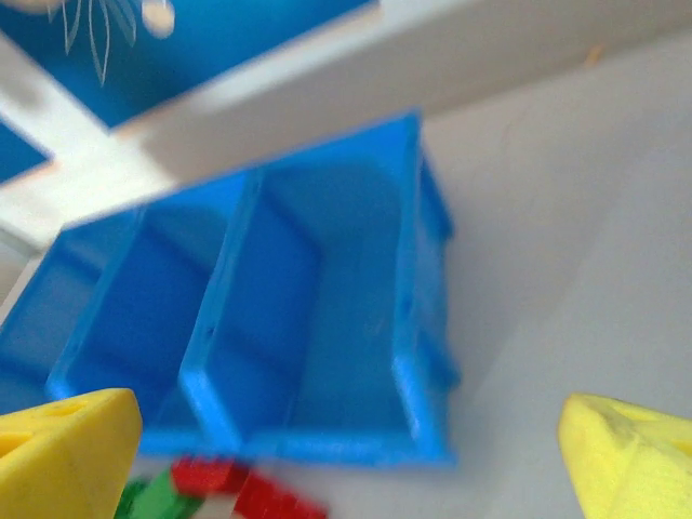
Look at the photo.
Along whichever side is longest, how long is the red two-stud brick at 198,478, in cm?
Around 6.1 cm.

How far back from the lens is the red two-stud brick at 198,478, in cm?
Around 32.6 cm.

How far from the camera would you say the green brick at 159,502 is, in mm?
Around 330 mm.

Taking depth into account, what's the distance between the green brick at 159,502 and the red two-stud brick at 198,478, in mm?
Around 39 mm.

